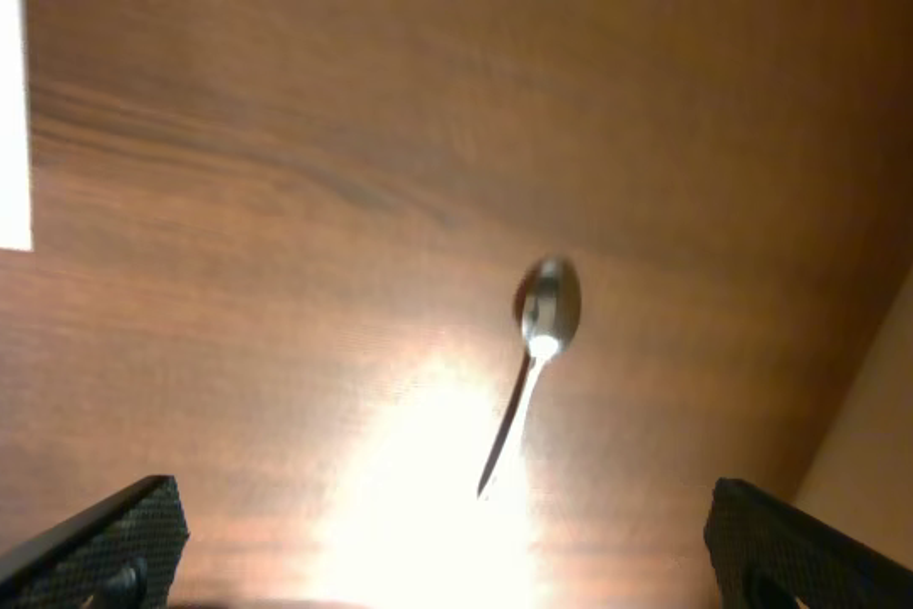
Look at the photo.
How far does the hand have to reach forward to get level with the spoon, in cm? No need to be exact. Number only.
=> 25
Is the target, the spoon, left or right of where the fingers are?
=> right
